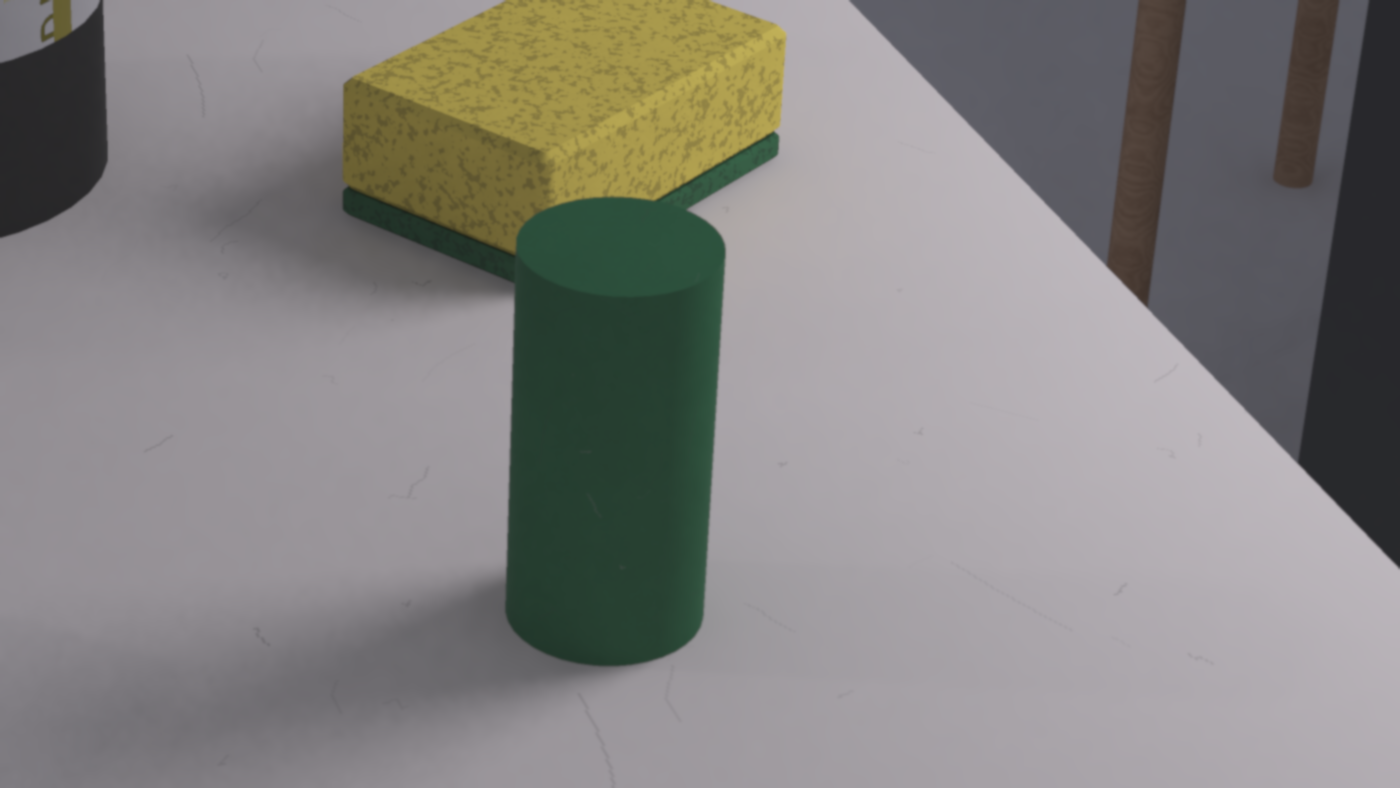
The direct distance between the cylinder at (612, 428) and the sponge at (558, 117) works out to 0.152 m.
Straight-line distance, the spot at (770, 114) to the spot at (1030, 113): 1.931 m.
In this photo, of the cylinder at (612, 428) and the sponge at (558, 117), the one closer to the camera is the cylinder.
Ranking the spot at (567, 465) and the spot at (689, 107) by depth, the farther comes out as the spot at (689, 107).
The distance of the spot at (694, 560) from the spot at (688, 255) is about 0.058 m.
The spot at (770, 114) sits 0.830 m from the camera.
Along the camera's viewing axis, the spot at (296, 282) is 0.780 m out.
